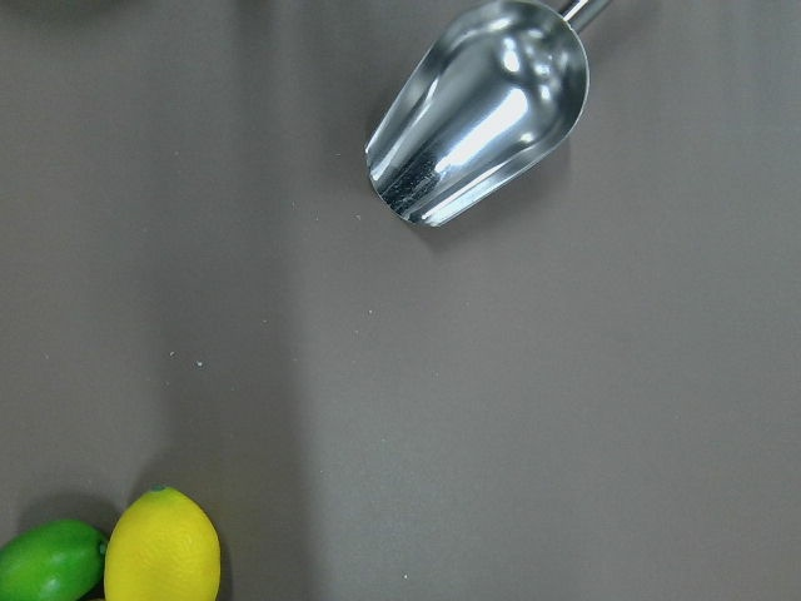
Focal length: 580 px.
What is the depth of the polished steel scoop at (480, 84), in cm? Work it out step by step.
True span ≈ 9.5 cm
Edge pixels: (436, 40), (548, 153)
Apparent span = √((548 - 436)² + (153 - 40)²) = 159 px
Depth = focal length × true span / apparent span = 580 × 9.5 / 159 = 34.7 cm
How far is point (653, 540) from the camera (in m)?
0.39
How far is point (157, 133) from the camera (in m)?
0.38
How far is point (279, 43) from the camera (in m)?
0.38
